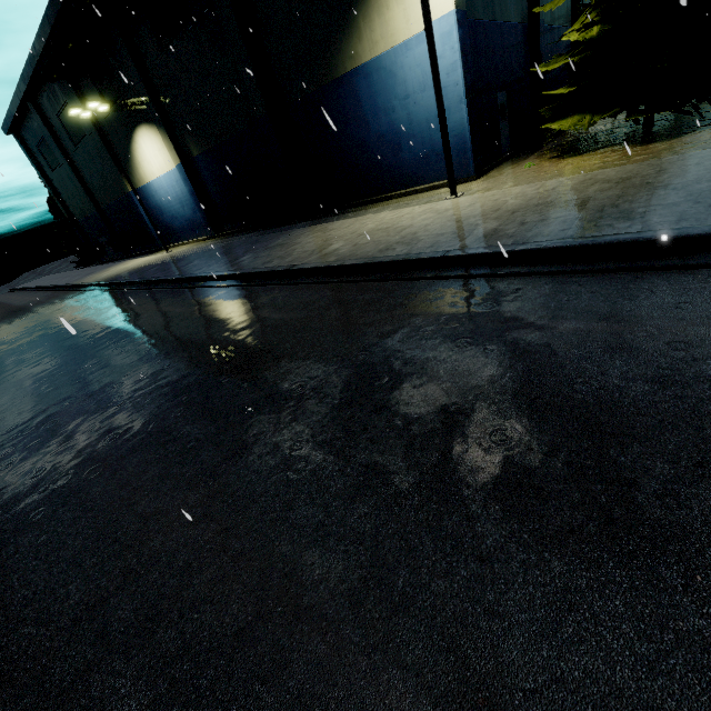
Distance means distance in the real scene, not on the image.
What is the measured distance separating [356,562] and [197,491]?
1882mm

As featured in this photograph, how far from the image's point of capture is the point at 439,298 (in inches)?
224

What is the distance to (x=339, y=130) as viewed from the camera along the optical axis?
16.8 metres

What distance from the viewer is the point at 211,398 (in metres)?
5.04

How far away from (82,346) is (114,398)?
543 cm

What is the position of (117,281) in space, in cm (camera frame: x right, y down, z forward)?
(-1279, -396, 1908)

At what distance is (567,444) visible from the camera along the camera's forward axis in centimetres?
269

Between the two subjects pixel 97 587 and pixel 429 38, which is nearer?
pixel 97 587

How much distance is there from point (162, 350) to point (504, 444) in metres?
7.14

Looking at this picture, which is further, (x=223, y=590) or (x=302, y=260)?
(x=302, y=260)

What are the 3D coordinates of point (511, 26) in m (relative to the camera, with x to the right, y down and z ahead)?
(7.18, -15.16, 16.36)

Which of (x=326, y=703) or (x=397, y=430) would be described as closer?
(x=326, y=703)

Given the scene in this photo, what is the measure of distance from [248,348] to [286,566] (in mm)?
4296

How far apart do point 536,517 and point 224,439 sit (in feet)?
10.5

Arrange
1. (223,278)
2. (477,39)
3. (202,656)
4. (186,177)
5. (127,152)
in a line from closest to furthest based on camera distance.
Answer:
1. (202,656)
2. (223,278)
3. (477,39)
4. (186,177)
5. (127,152)

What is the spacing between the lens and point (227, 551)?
2.77m

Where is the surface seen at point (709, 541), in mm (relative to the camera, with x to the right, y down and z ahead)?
(1912, 1005, 1921)

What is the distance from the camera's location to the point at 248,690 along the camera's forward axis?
6.43 ft

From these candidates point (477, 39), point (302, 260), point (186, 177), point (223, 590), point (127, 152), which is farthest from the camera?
point (127, 152)

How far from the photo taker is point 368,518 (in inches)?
105

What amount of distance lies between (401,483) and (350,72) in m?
17.8

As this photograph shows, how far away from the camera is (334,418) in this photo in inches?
150

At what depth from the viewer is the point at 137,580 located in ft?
9.15
